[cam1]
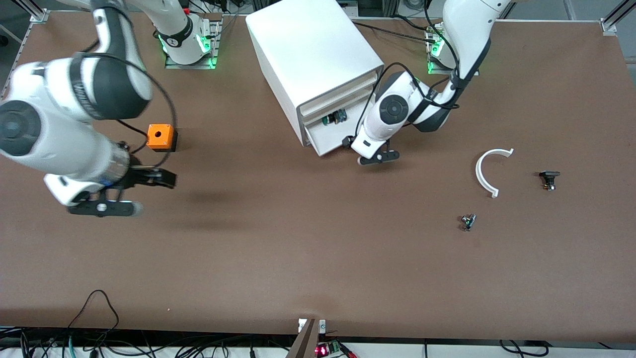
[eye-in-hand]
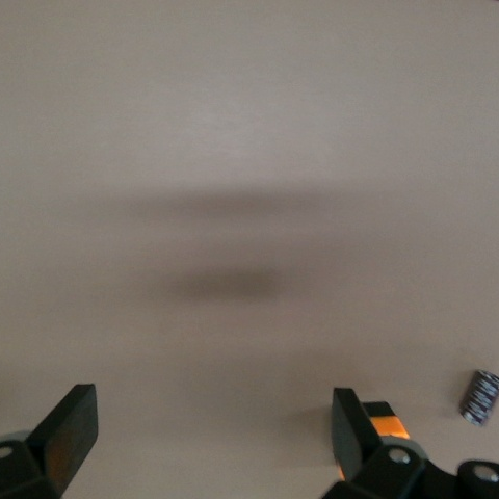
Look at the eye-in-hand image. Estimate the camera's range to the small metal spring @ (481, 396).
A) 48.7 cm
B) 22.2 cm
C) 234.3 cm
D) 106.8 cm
A
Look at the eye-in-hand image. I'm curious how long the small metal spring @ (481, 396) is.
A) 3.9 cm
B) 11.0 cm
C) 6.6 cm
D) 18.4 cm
C
